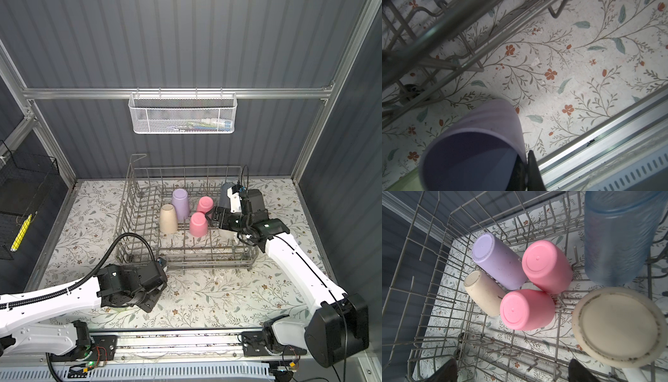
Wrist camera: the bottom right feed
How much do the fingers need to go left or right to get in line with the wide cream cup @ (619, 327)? Should be 11.3 centimeters to the right.
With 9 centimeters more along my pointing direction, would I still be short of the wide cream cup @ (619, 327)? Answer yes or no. No
